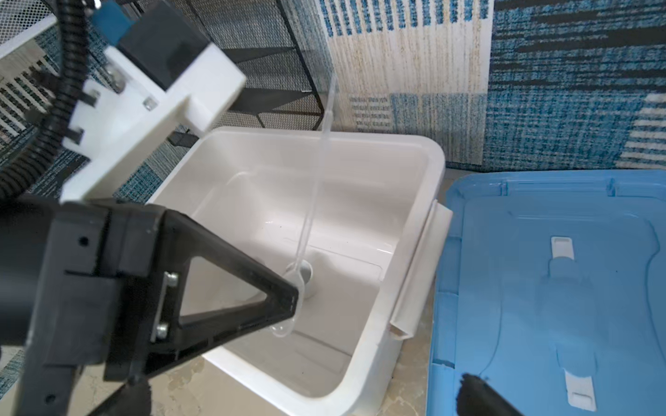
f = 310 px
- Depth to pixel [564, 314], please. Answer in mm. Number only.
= 331
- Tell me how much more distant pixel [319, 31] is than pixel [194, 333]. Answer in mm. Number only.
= 321
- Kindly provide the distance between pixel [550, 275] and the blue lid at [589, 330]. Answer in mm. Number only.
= 58
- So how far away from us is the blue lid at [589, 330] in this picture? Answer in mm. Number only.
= 318
